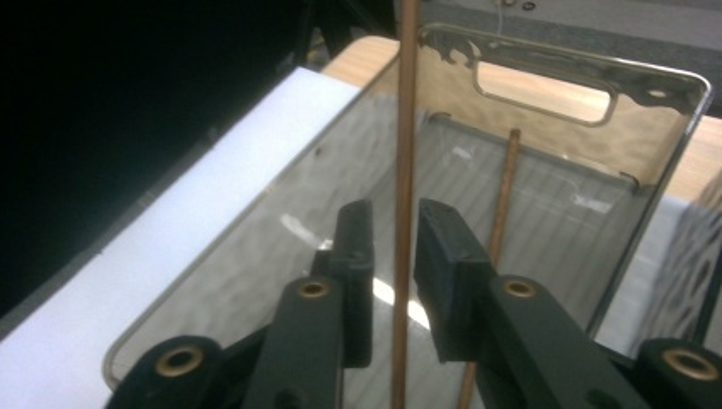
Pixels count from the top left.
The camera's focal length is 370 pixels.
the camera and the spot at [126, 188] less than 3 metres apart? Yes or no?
Yes

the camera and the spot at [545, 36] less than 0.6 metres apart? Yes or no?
No

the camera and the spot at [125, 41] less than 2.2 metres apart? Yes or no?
Yes

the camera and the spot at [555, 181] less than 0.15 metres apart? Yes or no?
No

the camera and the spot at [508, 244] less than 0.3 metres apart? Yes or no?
Yes

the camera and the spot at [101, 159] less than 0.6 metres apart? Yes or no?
No

